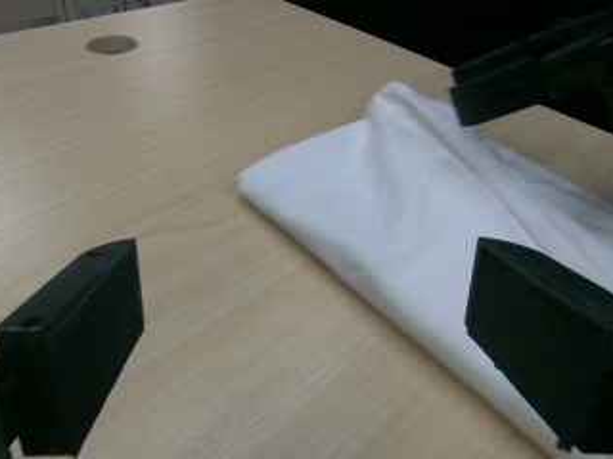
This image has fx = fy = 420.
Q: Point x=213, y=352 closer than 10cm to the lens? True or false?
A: False
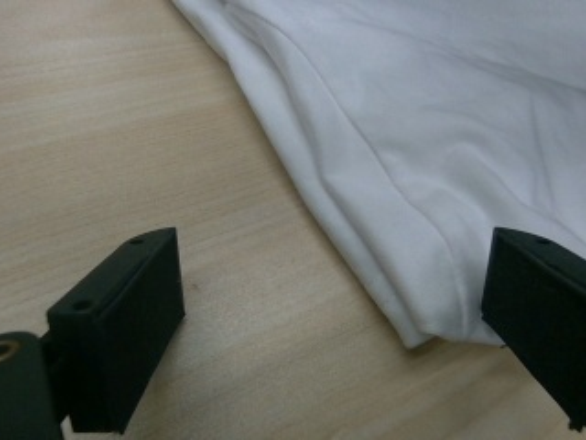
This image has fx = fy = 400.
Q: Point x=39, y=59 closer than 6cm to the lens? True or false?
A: False
